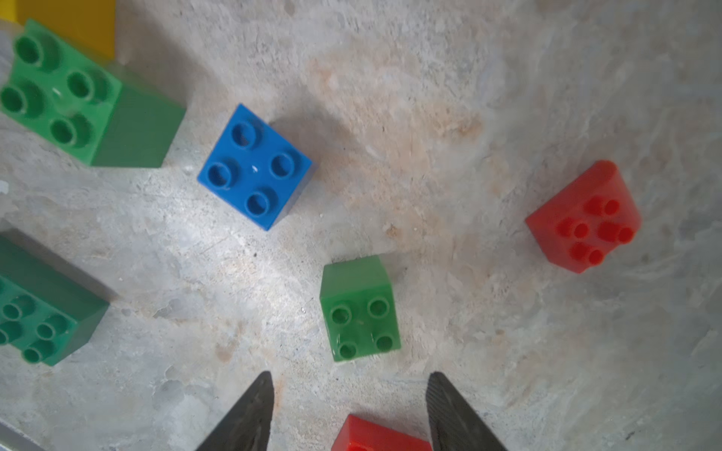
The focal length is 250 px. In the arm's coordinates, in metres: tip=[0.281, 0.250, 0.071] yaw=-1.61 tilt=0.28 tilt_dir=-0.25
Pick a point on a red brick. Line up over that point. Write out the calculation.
Red brick: pixel (381, 436)
Spot straight below the gripper: (350, 347)
Error right in the image ≈ 0.022 m
Error up in the image ≈ -0.083 m
Image right, in the arm's axes = (cos(yaw), sin(yaw)) = (cos(-1.61), sin(-1.61)) = (-0.039, -0.999)
Image up, in the arm's axes = (-sin(yaw), cos(yaw)) = (0.999, -0.039)
Move = error right × image right + error up × image up = 0.022 × (-0.039, -0.999) + (-0.083) × (0.999, -0.039) = (-0.084, -0.019) m
Goal = tip + move = (0.281, 0.250) + (-0.084, -0.019) = (0.197, 0.231) m
Length of the move = √((-0.084)² + (-0.019)²) = 0.086 m
Lined up already (within 0.02 m)? 0.086 ≥ 0.02, so no
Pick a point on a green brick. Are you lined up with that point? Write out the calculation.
Green brick: pixel (359, 308)
Spot straight below the gripper: (350, 347)
Error right in the image ≈ 0.003 m
Error up in the image ≈ 0.017 m
Image right, in the arm's axes = (cos(yaw), sin(yaw)) = (cos(-1.61), sin(-1.61)) = (-0.039, -0.999)
Image up, in the arm's axes = (-sin(yaw), cos(yaw)) = (0.999, -0.039)
Move = error right × image right + error up × image up = 0.003 × (-0.039, -0.999) + 0.017 × (0.999, -0.039) = (0.017, -0.004) m
Goal = tip + move = (0.281, 0.250) + (0.017, -0.004) = (0.298, 0.246) m
Length of the move = √(0.017² + (-0.004)²) = 0.017 m
Lined up (within 0.02 m)? 0.017 < 0.02, so yes
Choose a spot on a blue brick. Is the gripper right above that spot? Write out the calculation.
Blue brick: pixel (254, 165)
Spot straight below the gripper: (350, 347)
Error right in the image ≈ -0.037 m
Error up in the image ≈ 0.073 m
Image right, in the arm's axes = (cos(yaw), sin(yaw)) = (cos(-1.61), sin(-1.61)) = (-0.039, -0.999)
Image up, in the arm's axes = (-sin(yaw), cos(yaw)) = (0.999, -0.039)
Move = error right × image right + error up × image up = -0.037 × (-0.039, -0.999) + 0.073 × (0.999, -0.039) = (0.074, 0.034) m
Goal = tip + move = (0.281, 0.250) + (0.074, 0.034) = (0.355, 0.284) m
Length of the move = √(0.074² + 0.034²) = 0.081 m
Lined up (within 0.02 m)? 0.081 ≥ 0.02, so no
